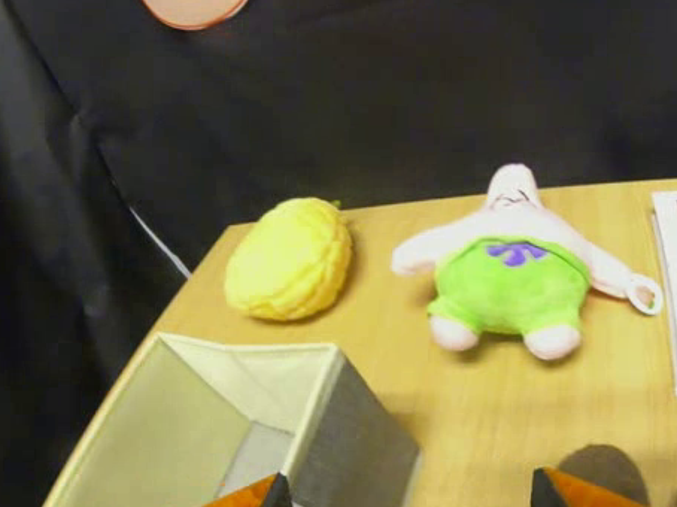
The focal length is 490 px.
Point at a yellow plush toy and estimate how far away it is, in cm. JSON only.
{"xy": [290, 264], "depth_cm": 52.8}
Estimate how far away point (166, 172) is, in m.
0.916
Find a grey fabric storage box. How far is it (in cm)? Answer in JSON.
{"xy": [222, 413], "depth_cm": 42.4}
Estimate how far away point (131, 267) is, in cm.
100.6
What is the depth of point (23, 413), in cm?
75.8
